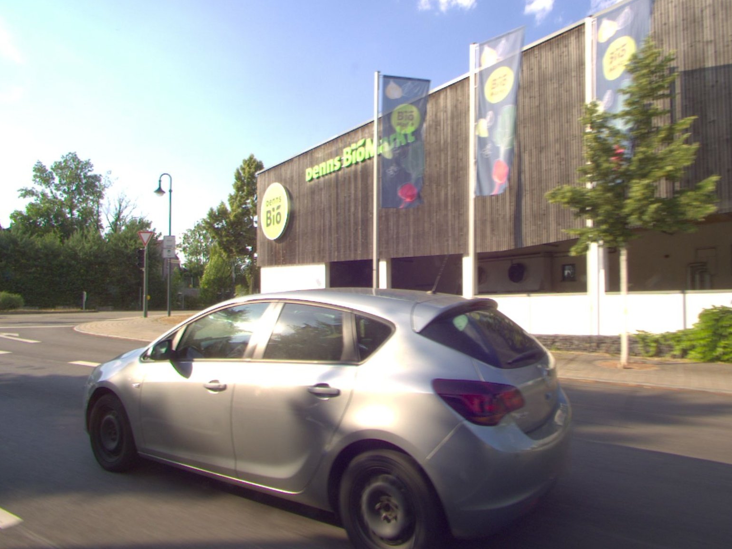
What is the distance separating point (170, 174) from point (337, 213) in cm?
869

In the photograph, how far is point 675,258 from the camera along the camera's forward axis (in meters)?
16.4

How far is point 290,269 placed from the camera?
25.9 meters

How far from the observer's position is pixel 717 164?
1029 cm

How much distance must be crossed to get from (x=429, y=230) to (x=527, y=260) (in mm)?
5688

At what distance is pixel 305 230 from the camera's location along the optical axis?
965 inches

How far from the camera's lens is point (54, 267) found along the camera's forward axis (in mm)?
40372

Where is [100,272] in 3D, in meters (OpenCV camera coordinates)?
(-23.09, -0.15, 42.56)

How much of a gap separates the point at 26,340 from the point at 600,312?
16384 mm

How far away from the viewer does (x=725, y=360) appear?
8.51m

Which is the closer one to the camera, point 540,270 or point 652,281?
point 652,281

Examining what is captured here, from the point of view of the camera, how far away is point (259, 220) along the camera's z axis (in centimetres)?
2855

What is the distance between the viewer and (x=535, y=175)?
1404 cm

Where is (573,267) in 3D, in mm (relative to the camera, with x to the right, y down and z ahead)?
(9489, -322, 20885)

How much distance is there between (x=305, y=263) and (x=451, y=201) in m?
10.4

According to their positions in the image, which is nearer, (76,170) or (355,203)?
(355,203)

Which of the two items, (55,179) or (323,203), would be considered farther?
(55,179)

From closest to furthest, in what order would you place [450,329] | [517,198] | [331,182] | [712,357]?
[450,329] < [712,357] < [517,198] < [331,182]

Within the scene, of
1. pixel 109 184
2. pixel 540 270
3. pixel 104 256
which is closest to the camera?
pixel 540 270

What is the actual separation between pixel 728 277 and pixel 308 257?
17710mm

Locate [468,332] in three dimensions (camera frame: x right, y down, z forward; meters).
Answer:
(0.55, 0.29, 2.45)

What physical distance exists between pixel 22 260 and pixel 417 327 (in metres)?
46.0

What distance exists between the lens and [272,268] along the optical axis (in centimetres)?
2756
